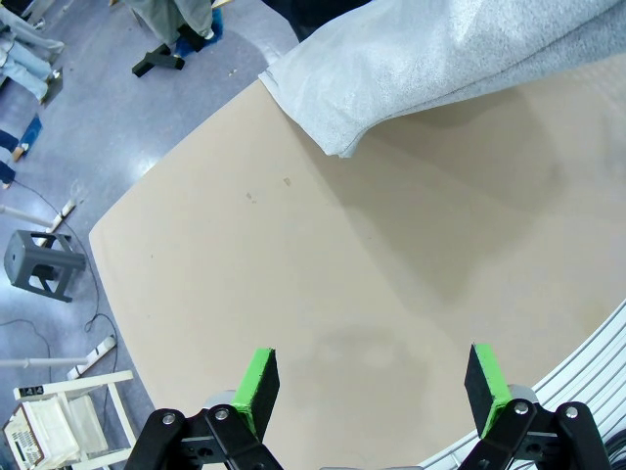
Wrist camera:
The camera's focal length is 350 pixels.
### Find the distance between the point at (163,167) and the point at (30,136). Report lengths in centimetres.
294.4 centimetres

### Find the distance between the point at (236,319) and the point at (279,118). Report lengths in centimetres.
29.4 centimetres

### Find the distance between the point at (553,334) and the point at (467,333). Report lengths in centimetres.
11.2 centimetres

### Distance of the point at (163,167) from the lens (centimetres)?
55.4 centimetres

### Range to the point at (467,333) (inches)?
14.8 inches

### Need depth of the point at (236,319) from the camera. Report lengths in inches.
18.3 inches

